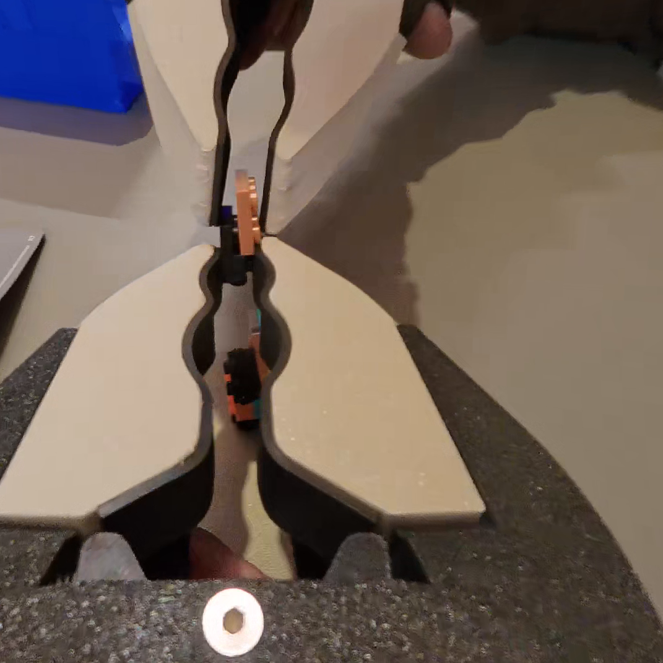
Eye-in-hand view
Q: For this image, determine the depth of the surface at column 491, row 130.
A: Roughly 305 mm
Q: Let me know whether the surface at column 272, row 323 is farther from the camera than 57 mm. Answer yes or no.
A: Yes
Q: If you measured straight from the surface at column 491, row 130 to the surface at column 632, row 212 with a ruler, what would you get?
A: Roughly 85 mm
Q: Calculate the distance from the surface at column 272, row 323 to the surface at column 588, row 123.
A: Roughly 294 mm
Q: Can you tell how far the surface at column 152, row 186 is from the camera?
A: Roughly 255 mm
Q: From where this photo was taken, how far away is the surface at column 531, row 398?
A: Roughly 214 mm
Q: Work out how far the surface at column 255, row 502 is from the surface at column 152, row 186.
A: Roughly 175 mm
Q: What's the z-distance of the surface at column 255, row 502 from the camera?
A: Roughly 179 mm
